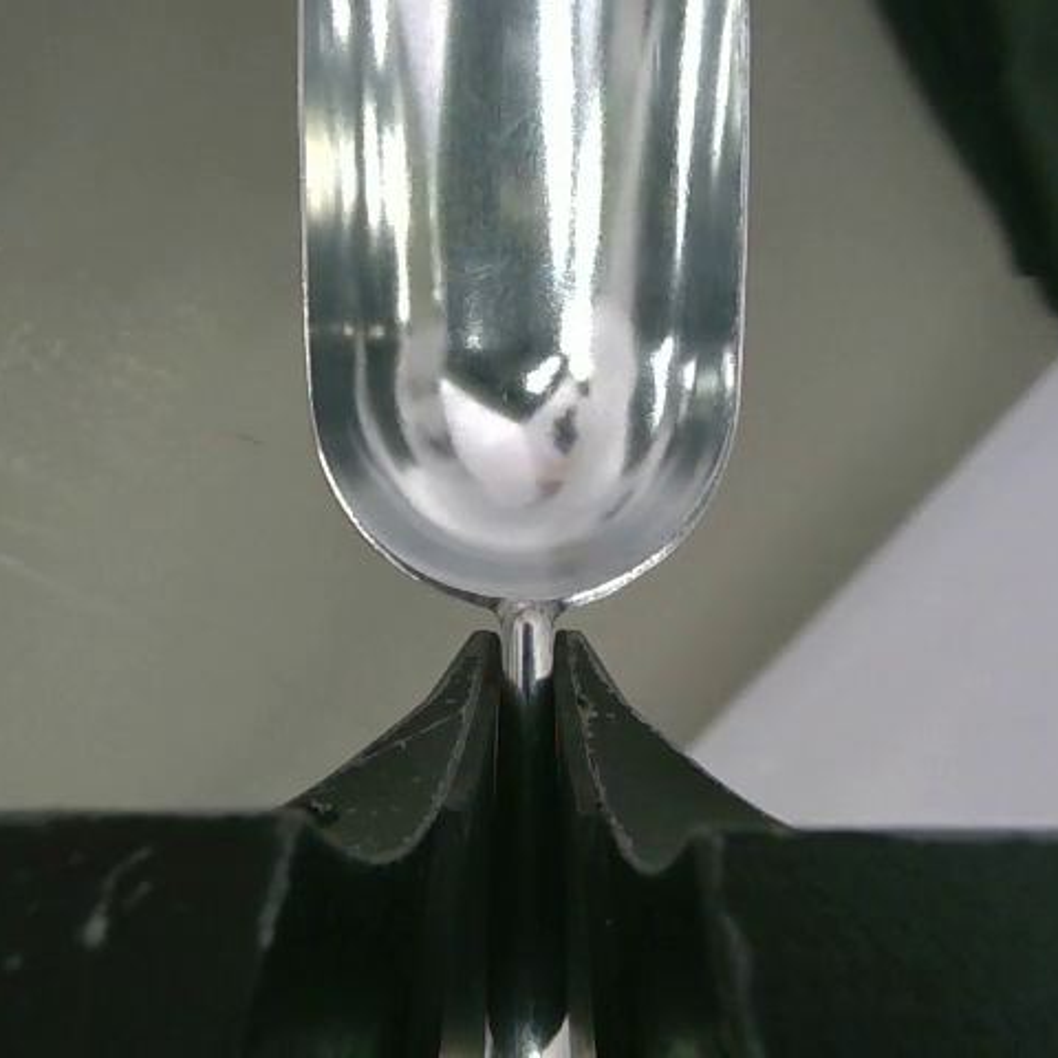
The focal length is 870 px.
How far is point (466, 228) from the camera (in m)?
0.123
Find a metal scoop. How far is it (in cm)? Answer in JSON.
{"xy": [525, 166], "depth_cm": 12.2}
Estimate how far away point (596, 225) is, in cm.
12.5
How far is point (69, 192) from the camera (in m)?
0.198
